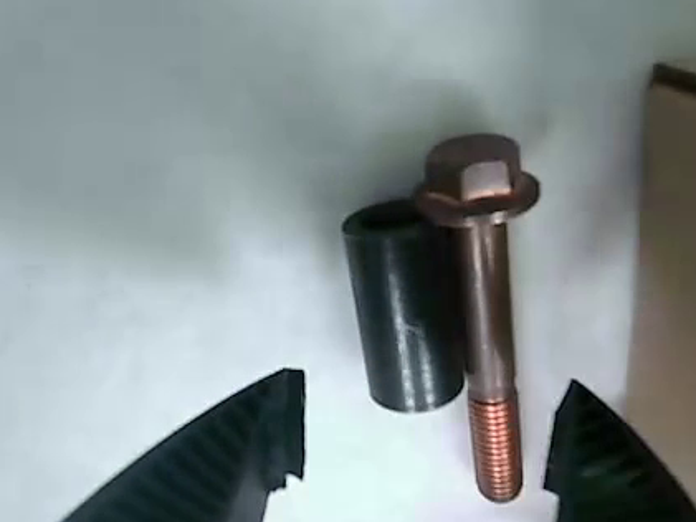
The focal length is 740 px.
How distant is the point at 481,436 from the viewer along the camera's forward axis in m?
0.144

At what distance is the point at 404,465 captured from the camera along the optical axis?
15.7 cm

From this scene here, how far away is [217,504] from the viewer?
9.9 centimetres

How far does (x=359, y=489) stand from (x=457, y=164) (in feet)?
0.254

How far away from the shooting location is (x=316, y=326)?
14.4 centimetres

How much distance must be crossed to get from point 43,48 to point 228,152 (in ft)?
0.109

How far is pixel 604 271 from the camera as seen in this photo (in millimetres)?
141

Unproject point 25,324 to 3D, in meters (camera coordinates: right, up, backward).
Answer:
(-0.062, -0.012, -0.145)

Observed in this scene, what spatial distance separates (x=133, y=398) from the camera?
0.150 metres

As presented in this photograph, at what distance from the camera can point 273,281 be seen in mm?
140

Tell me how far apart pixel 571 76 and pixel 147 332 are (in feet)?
0.295

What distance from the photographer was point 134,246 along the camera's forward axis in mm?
136

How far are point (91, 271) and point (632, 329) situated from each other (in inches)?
4.12

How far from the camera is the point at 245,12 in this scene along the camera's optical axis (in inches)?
4.73

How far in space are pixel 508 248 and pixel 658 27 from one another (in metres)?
0.044

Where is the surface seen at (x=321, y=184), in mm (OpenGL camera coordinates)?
(-5, 14, -131)

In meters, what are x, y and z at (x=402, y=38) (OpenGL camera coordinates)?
(0.009, 0.036, -0.122)

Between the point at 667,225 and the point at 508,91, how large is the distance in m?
0.035

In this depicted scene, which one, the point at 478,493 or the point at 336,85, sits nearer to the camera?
the point at 336,85

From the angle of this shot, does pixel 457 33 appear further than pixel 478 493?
No

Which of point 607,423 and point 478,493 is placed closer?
point 607,423
